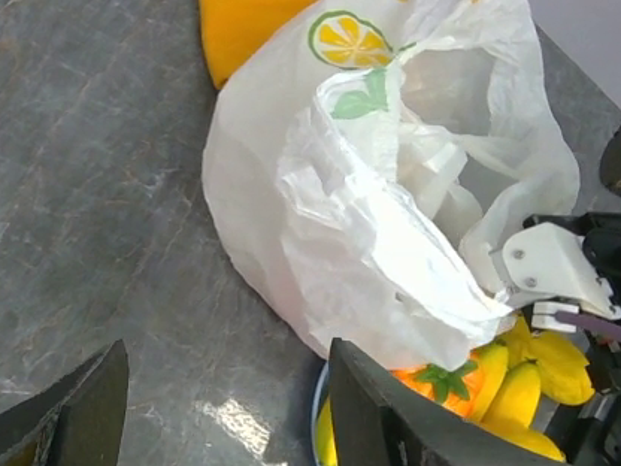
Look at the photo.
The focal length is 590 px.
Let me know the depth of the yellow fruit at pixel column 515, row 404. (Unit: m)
0.44 meters
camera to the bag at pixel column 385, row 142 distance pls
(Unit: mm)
319 millimeters
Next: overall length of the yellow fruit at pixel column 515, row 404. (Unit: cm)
5 centimeters
